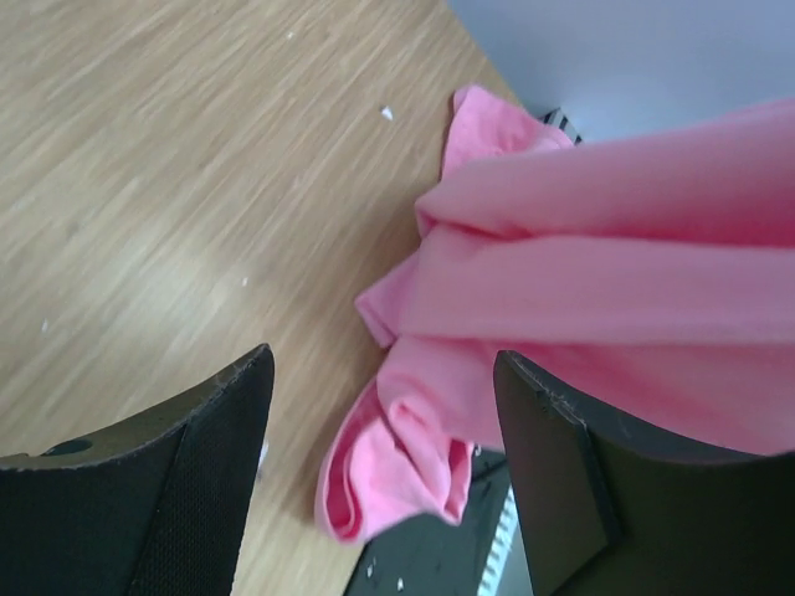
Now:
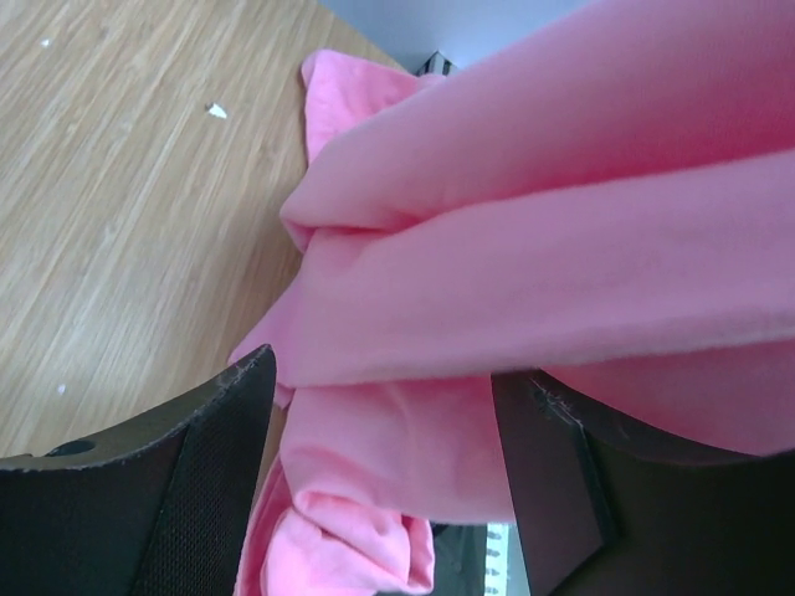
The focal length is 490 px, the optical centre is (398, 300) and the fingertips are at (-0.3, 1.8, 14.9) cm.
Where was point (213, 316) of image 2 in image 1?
[350, 263]
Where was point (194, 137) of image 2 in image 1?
[367, 128]
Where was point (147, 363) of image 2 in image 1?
[300, 281]
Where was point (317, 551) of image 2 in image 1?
[387, 459]
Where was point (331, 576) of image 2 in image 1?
[389, 483]
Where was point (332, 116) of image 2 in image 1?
[468, 139]
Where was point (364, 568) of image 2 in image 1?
[417, 484]
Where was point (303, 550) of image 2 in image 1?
[377, 455]
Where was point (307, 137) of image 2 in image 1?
[446, 150]
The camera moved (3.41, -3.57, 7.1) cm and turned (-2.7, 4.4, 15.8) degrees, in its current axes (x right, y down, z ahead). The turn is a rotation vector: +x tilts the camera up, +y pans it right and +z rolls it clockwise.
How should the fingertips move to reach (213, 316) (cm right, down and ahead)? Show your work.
Match in image 1: (350, 263)
Lens distortion: small
Without the rotation = (350, 263) rotated by (2.7, -4.4, -15.8) degrees = (300, 259)
Shift in x = 300 - 213 = 87 px
Pixels from centre = 300 - 398 = -98 px
Depth = (focal length * move right - pixels from centre * move ahead) / shift = (490 * 3.41 - (-98) * 7.1) / 87 = (1670.9 - (-695.8)) / 87 = 2366.7 / 87 = 27.2 cm
Right of the camera = (x - centre x) * depth / focal length = (213 - 398) * 27.2 / 490 = -10.3 cm
Down from the camera = (y - centre y) * depth / focal length = (316 - 300) * 27.2 / 490 = 0.9 cm
Offset = (right, down, depth) - fingertips = (-10.3, 0.9, 27.2) - (-0.3, 1.8, 14.9) = (-10.0, -0.9, 12.3) cm
Would the fingertips close on that exact spot? no
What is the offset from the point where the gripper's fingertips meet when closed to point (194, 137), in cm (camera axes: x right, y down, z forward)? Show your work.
Match in image 1: (367, 128)
Lens distortion: small
Without the rotation = (367, 128) rotated by (2.7, -4.4, -15.8) degrees = (278, 120)
Shift in x = 278 - 194 = 84 px
Pixels from centre = 278 - 398 = -120 px
Depth = (focal length * move right - pixels from centre * move ahead) / shift = (490 * 3.41 - (-120) * 7.1) / 84 = (1670.9 - (-852)) / 84 = 2522.9 / 84 = 30.0 cm
Right of the camera: about -12.6 cm
Down from the camera: about -10.1 cm
Offset = (right, down, depth) - fingertips = (-12.6, -10.1, 30.0) - (-0.3, 1.8, 14.9) = (-12.3, -11.9, 15.1) cm
Would the fingertips close on that exact spot? no
